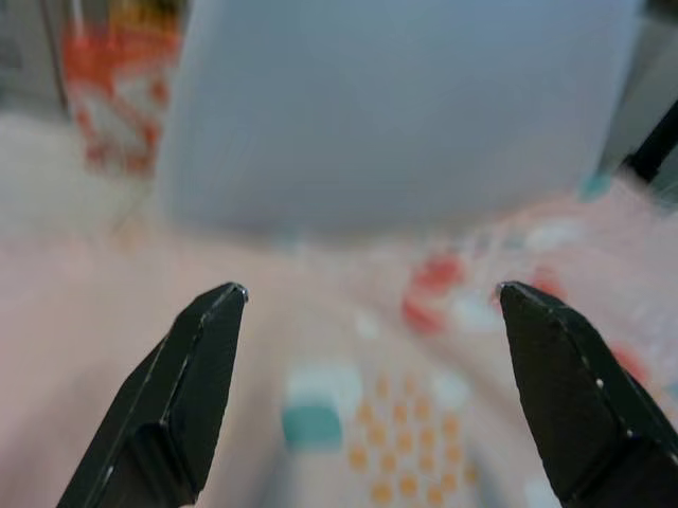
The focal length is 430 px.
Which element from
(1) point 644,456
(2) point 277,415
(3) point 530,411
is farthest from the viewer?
(2) point 277,415

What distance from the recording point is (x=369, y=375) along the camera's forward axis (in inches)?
7.63

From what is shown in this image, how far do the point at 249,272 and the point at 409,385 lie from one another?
0.12m

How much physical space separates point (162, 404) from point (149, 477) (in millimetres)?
12

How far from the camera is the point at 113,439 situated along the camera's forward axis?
0.217 ft

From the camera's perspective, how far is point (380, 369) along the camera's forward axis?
7.74 inches

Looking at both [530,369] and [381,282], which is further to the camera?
[381,282]

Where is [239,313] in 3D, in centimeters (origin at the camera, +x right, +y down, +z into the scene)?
(-2.6, 1.5, 10.8)

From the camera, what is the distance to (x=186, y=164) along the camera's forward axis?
0.857 ft

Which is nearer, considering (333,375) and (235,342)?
(235,342)

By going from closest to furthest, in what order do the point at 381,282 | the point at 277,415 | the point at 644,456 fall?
the point at 644,456
the point at 277,415
the point at 381,282

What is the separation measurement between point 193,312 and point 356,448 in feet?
0.35

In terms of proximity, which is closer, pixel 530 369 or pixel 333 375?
pixel 530 369

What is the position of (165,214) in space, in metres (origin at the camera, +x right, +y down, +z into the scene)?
(-0.106, -0.023, 0.259)

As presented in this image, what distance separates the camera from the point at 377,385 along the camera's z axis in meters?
0.19

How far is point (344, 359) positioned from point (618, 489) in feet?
0.45

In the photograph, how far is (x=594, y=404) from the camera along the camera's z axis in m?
0.07

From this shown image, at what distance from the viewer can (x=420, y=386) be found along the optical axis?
0.633 ft

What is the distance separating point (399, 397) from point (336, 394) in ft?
0.09

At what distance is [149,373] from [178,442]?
13 millimetres

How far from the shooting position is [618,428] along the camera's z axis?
0.07 m

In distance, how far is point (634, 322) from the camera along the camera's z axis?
26.4 centimetres

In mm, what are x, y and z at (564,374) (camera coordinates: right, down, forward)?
(41, 23, 82)
